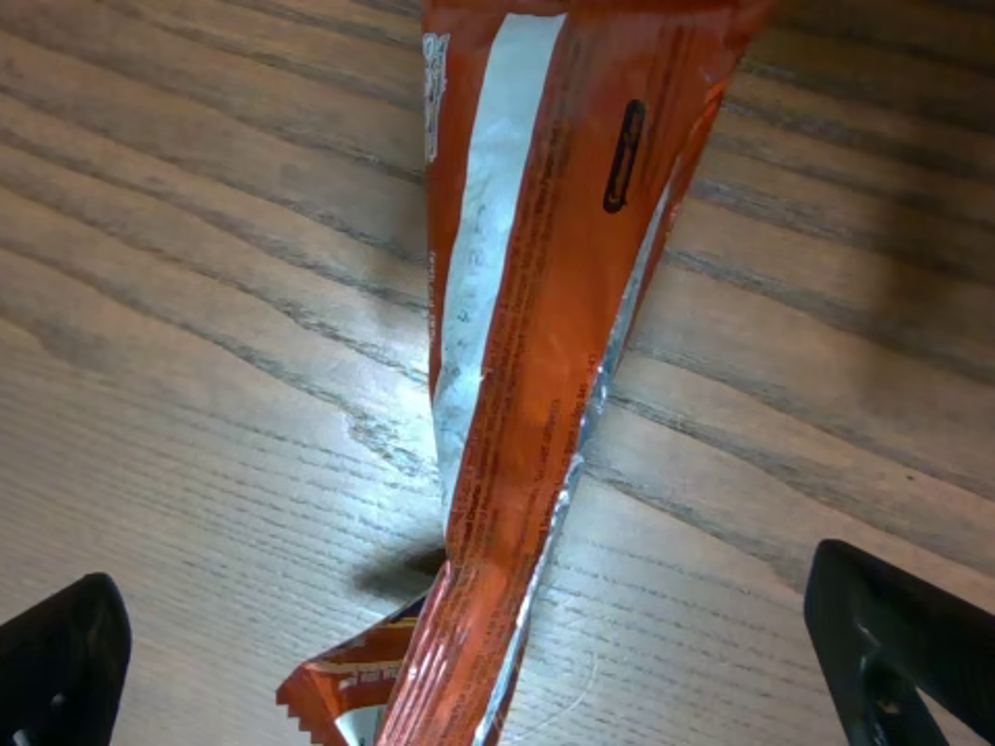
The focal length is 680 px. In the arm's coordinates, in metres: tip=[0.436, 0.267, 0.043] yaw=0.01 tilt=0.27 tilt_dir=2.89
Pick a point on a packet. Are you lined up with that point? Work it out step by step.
Packet: at (575, 83)
Going straight down, the gripper lands at: (461, 579)
Offset right in the picture ~ 0.012 m
Offset up in the picture ~ 0.070 m
Picture right, in the arm's axes = (cos(yaw), sin(yaw)) = (cos(0.01), sin(0.01)) = (1.000, 0.010)
Picture up, in the arm's axes = (-sin(yaw), cos(yaw)) = (-0.010, 1.000)
Move = offset right * picture right + offset up * picture up = 0.012 * (1.000, 0.010) + 0.070 * (-0.010, 1.000) = (0.011, 0.070) m
Goal = tip + move = (0.436, 0.267) + (0.011, 0.070) = (0.447, 0.337) m
Length of the move = sqrt(0.011**2 + 0.070**2) = 0.071 m
Lined up (within 0.02 m)? 0.071 >= 0.02, so no
